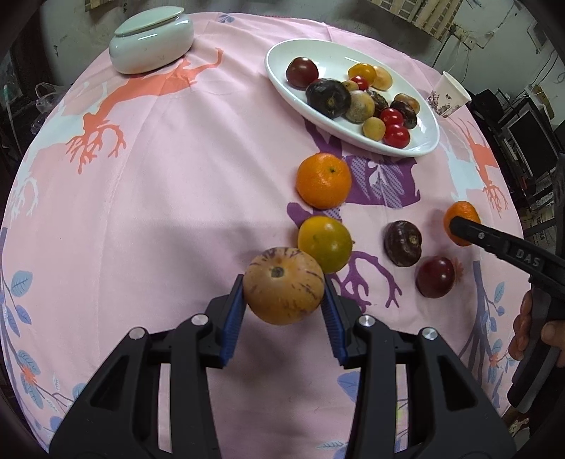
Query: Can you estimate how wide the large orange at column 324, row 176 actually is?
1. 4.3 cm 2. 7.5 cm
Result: 1
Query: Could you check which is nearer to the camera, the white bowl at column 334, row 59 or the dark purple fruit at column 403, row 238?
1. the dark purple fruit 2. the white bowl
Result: 1
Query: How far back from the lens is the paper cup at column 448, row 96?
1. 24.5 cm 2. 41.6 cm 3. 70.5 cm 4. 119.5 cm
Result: 1
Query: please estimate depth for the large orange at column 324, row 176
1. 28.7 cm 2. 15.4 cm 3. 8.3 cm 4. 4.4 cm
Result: 2
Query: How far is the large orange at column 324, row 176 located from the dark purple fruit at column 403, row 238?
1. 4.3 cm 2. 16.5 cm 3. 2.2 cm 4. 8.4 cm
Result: 4
